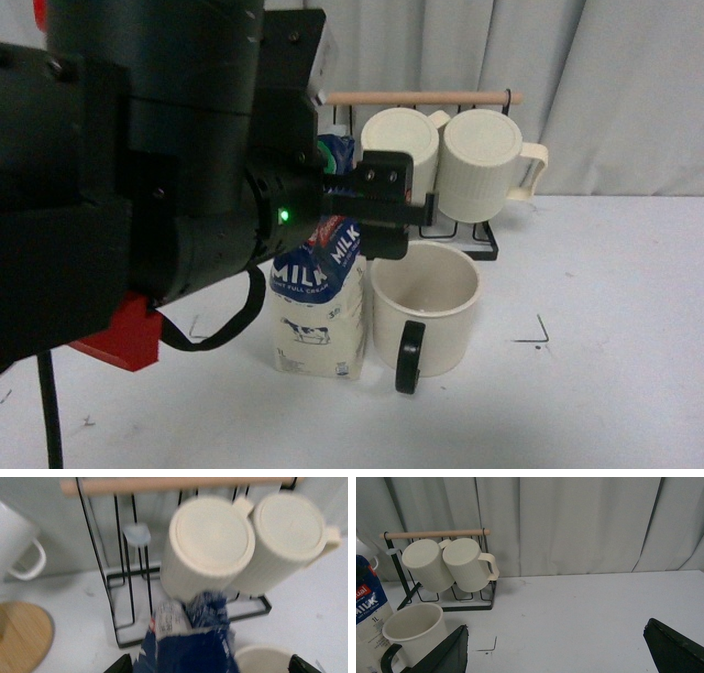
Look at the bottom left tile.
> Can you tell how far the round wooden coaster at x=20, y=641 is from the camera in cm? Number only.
27.2
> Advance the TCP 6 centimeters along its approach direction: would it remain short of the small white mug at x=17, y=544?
yes
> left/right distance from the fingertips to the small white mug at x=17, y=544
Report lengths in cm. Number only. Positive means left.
+16.1
